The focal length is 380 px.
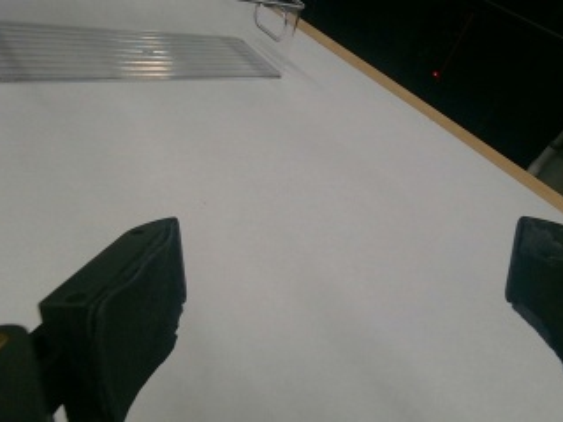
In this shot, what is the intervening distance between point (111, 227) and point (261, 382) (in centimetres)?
10.8

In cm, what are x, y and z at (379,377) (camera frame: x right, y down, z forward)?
(4.7, 7.9, 17.8)

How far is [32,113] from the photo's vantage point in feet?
0.824

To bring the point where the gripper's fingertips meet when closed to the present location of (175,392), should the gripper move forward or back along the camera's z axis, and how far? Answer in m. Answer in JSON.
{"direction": "forward", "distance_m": 0.040}

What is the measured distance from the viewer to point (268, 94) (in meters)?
0.366

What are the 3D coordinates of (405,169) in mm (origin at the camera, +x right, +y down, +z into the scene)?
(110, -37, 332)

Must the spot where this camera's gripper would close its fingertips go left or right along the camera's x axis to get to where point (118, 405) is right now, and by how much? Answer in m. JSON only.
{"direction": "left", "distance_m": 0.045}

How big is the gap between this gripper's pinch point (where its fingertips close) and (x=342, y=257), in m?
0.123

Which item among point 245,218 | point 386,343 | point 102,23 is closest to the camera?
point 386,343

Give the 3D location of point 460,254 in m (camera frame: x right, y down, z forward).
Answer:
(0.128, 0.031, 0.263)

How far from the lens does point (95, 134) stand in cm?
25.3

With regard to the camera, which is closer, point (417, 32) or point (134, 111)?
point (134, 111)

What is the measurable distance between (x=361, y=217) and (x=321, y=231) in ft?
0.130

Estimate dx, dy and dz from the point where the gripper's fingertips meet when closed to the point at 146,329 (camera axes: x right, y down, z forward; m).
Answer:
(-0.044, 0.017, -0.035)

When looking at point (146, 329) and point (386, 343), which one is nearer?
point (146, 329)

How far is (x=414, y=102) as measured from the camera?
52.6 cm

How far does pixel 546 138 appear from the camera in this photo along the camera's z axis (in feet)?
4.706

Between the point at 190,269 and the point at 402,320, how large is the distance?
4.58 inches

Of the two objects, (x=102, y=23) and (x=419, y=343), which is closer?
(x=419, y=343)

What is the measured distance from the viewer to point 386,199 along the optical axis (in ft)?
0.951

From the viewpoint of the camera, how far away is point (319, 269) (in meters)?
0.218

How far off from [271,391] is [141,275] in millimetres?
110

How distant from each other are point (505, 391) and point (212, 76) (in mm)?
329

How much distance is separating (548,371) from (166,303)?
0.224 meters

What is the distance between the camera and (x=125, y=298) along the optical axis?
0.069 m

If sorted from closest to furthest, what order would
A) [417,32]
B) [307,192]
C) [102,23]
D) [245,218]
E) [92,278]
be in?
[92,278] → [245,218] → [307,192] → [102,23] → [417,32]

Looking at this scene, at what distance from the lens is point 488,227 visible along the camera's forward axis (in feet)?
0.982
